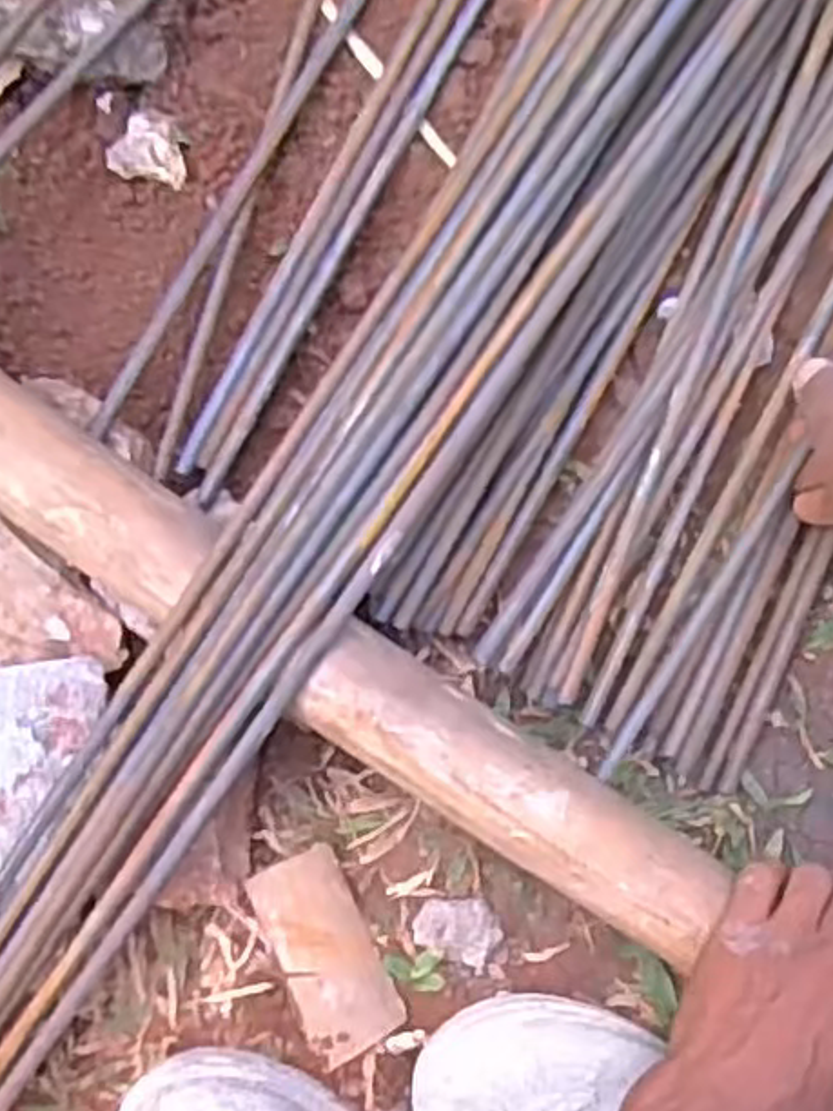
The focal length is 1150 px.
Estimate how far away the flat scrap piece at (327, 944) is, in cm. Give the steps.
Edges: (283, 860), (370, 1051)
Real size ≈ 9.4 cm
Size in the image = √((370 − 283)² + (1051 − 860)²) = 210 px
Depth = focal length × real size ÷ size in the image = 1150 × 9.4 ÷ 210 = 51.5 cm
